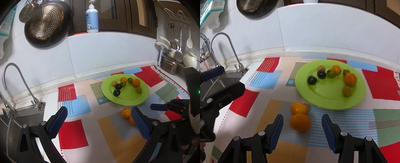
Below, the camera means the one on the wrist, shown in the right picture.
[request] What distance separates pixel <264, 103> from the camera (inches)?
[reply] It's about 9.3 inches away.
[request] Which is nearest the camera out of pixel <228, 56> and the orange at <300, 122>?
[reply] The orange at <300, 122> is closest.
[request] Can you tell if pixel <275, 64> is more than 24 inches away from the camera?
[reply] no
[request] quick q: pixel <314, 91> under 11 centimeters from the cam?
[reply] no
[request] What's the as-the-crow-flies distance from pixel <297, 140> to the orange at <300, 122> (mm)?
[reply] About 43 millimeters.
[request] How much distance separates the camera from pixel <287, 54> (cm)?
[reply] About 39.2 centimeters from the camera.
